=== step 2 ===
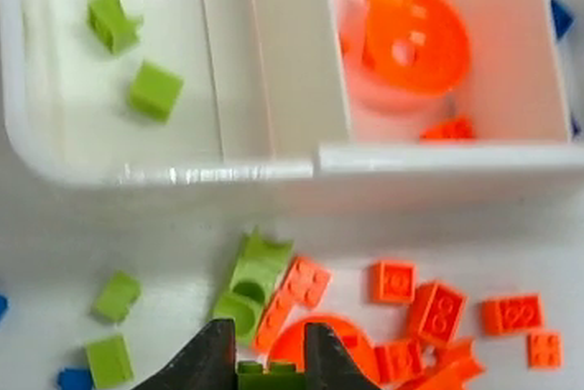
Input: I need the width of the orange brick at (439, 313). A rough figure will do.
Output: 21 mm.
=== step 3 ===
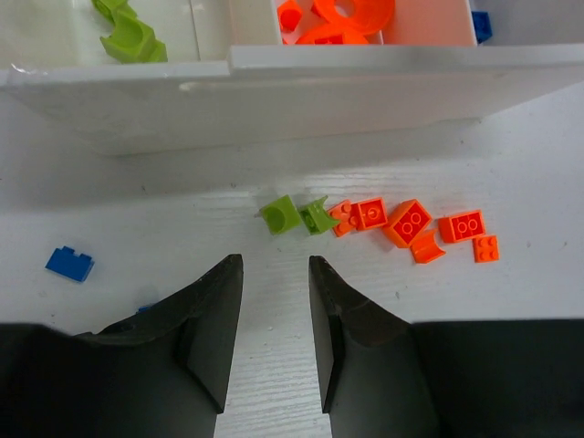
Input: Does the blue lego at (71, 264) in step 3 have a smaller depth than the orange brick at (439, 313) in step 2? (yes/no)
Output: Yes.
